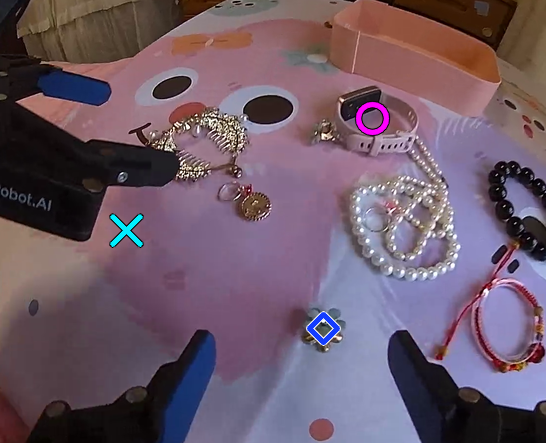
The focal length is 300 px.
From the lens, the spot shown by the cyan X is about 19.1 centimetres away.
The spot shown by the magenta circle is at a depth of 23.2 centimetres.
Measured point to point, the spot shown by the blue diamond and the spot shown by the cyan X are 14.4 centimetres apart.
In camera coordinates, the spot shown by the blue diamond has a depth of 14.9 centimetres.
